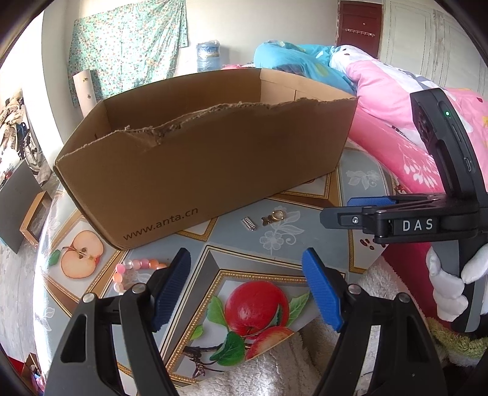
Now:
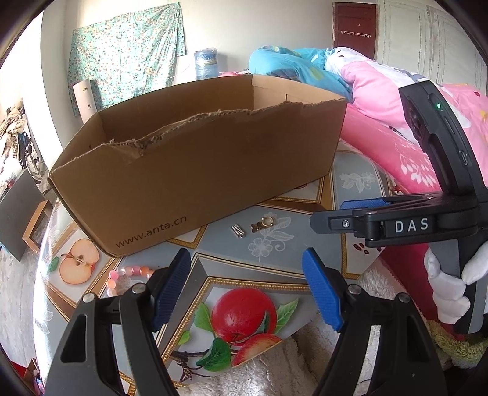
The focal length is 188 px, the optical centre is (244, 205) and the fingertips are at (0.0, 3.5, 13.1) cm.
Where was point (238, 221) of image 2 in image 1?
[248, 214]
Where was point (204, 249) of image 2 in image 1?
[215, 241]
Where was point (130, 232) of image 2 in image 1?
[138, 223]
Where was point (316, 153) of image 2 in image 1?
[325, 149]
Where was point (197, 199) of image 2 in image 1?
[210, 190]
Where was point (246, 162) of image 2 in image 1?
[261, 156]
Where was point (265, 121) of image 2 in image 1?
[282, 115]
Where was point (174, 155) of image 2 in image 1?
[191, 145]
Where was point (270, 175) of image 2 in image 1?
[282, 169]
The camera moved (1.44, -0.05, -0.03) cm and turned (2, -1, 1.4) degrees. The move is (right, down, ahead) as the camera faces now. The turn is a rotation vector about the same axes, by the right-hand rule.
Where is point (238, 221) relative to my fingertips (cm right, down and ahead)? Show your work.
In image 1: (248, 214)
Lens distortion: small
Corrected for the turn = (248, 214) rotated by (-2, 1, -1.4) degrees = (252, 220)
Shift in x = 252 - 238 = 14 px
Pixels from centre = 252 - 244 = 8 px
Depth = (focal length * move right - pixels from centre * move ahead) / shift = (188 * 1.44 - 8 * (-0.03)) / 14 = (270.72 - (-0.24)) / 14 = 270.96 / 14 = 19.4 cm
Right of the camera = (x - centre x) * depth / focal length = (238 - 244) * 19.4 / 188 = -0.6 cm
Down from the camera = (y - centre y) * depth / focal length = (221 - 205) * 19.4 / 188 = 1.7 cm
Offset = (right, down, depth) - fingertips = (-0.6, 1.7, 19.4) - (0.0, 3.5, 13.1) = (-0.6, -1.8, 6.3) cm
Between the fingers? no
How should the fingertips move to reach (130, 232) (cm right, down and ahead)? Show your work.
In image 1: (138, 223)
Lens distortion: too large to triangulate
Estimated depth ~ 14.2 cm
Right of the camera ~ -10.0 cm
Down from the camera ~ 2.4 cm
Offset = (right, down, depth) - fingertips = (-10.0, 2.4, 14.2) - (0.0, 3.5, 13.1) = (-10.0, -1.1, 1.1) cm
Between the fingers? no
